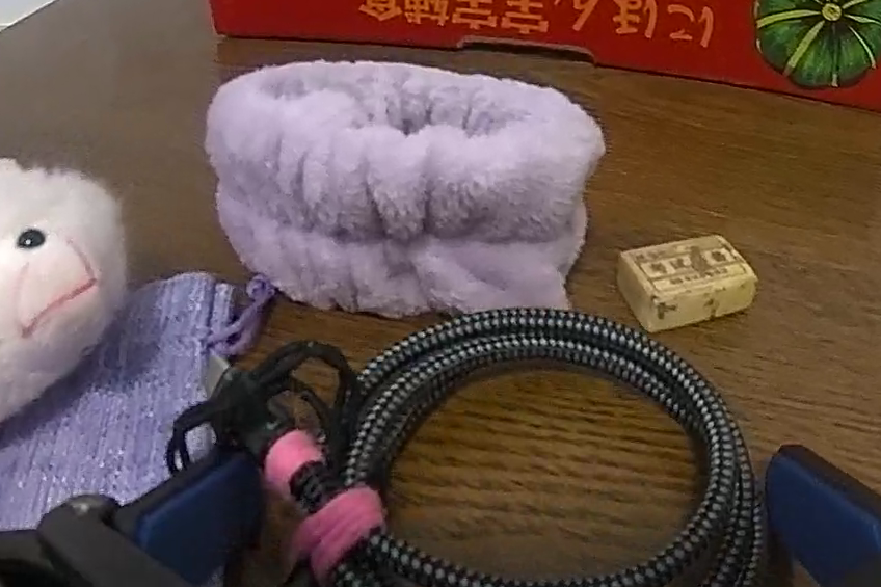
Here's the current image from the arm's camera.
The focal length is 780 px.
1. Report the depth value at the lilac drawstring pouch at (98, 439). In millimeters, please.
155 millimeters, roughly.
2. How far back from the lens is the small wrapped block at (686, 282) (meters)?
That's 0.191 meters.
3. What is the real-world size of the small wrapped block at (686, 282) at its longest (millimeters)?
Probably 35 millimeters.
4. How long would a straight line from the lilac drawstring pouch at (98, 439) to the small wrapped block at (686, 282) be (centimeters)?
About 14.7 centimeters.
